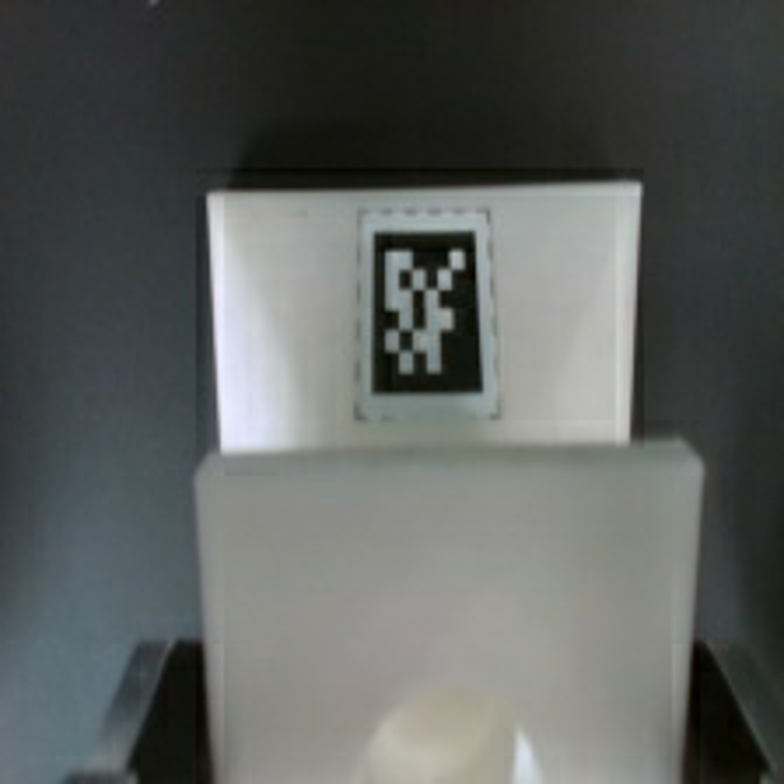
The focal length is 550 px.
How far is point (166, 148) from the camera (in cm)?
11.8
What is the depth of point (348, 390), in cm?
11.0
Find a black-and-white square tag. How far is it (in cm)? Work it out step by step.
Pixel: (425, 285)
Opposite edges: (362, 315), (491, 315)
Span in pixels = 491 − 362 = 129 px
Real span ≈ 2.6 cm
Distance from the camera = focal length × real span / span in pixels = 550 × 2.6 / 129 = 11.1 cm
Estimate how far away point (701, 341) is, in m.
0.124
